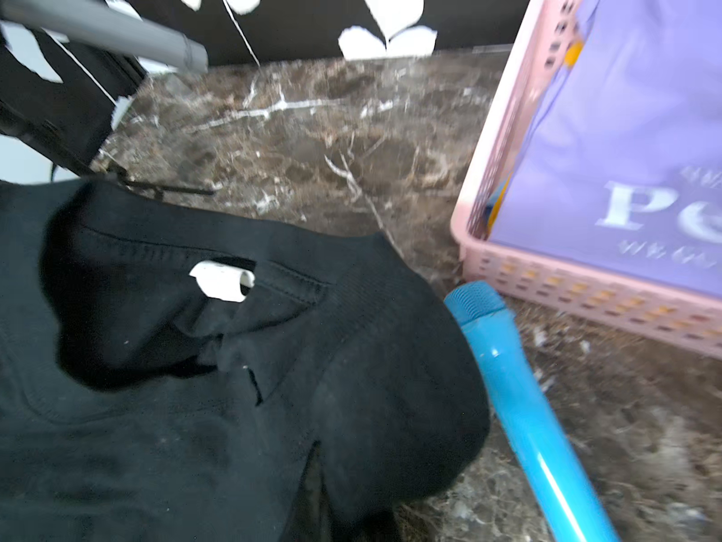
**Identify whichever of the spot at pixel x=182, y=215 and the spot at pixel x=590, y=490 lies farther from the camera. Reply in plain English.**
The spot at pixel x=590, y=490, it's more distant.

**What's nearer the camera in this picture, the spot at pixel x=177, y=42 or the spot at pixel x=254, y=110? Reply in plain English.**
The spot at pixel x=177, y=42 is closer.

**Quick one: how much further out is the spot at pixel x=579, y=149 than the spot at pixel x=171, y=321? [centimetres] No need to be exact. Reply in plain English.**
Around 11 cm, I think.

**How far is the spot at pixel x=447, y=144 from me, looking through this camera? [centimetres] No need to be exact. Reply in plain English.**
That's 35 cm.

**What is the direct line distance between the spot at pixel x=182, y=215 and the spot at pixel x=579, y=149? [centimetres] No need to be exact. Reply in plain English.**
Approximately 28 cm.

